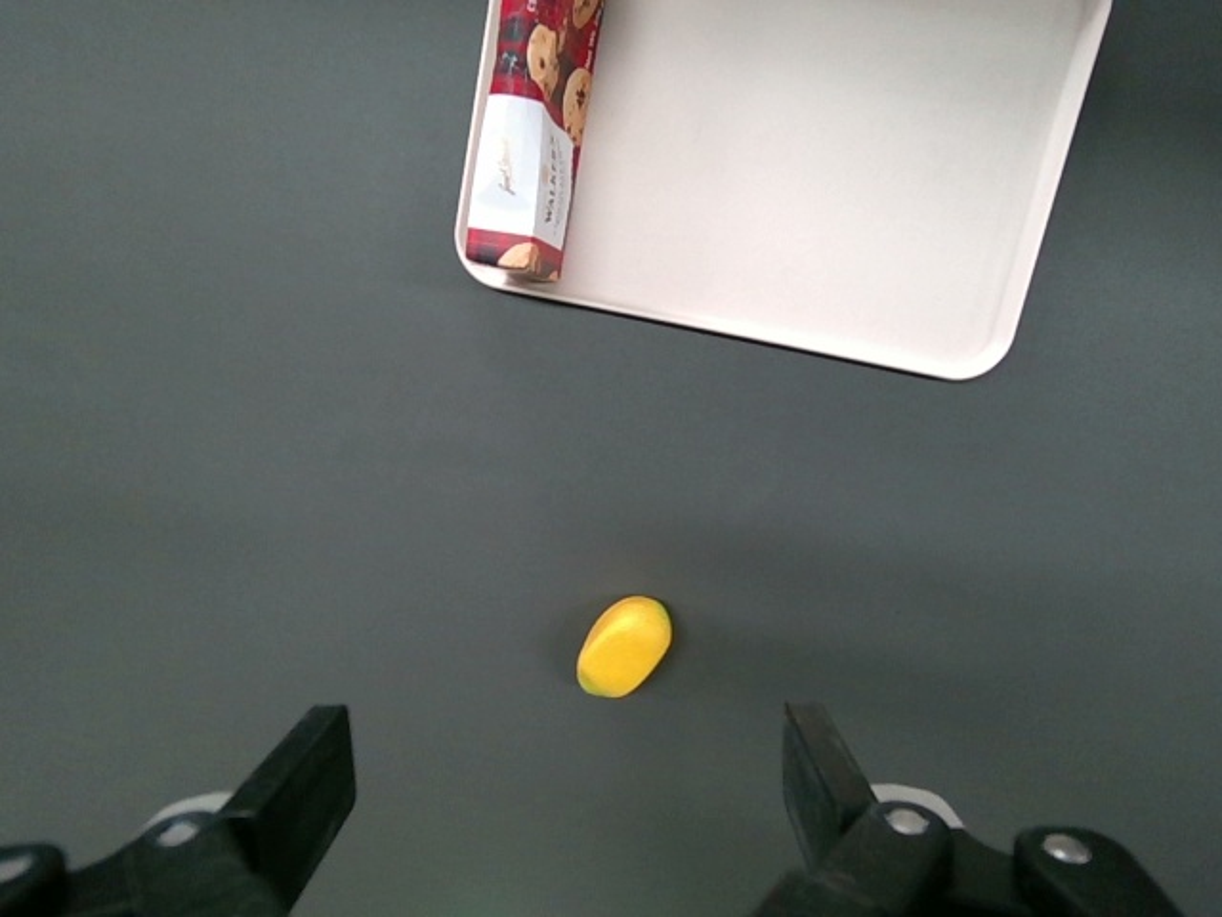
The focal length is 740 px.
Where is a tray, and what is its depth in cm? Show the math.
Pixel: (821, 176)
Edges: (593, 103), (1052, 194)
Apparent size = √((1052 − 593)² + (194 − 103)²) = 468 px
Real size ≈ 30.0 cm
Depth = focal length × real size / apparent size = 740 × 30.0 / 468 = 47.4 cm
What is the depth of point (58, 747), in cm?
62.1
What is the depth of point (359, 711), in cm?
58.9
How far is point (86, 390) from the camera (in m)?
0.556
